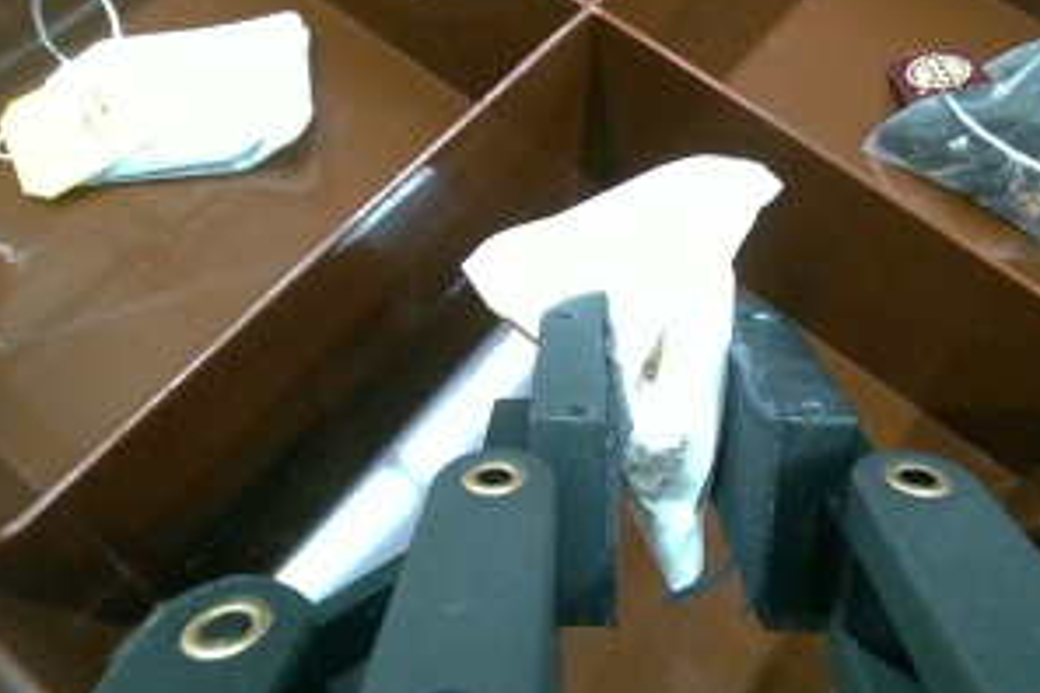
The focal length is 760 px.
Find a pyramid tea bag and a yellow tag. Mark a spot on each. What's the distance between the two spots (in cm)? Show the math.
Pyramid tea bag: at (1024, 138), depth ≈ 16.7 cm
Yellow tag: at (78, 138), depth ≈ 16.4 cm
Gap across the image ≈ 20.7 cm
Depth gap = 16.7 − 16.4 = 0.3 cm
Straight-line distance = √(gap across the image² + depth gap²) = √(20.7² + 0.3²) = 20.7 cm
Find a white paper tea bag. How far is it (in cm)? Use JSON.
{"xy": [674, 257], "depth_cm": 10.8}
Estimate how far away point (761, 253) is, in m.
0.156
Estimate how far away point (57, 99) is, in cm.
16.7
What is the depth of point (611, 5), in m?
0.140
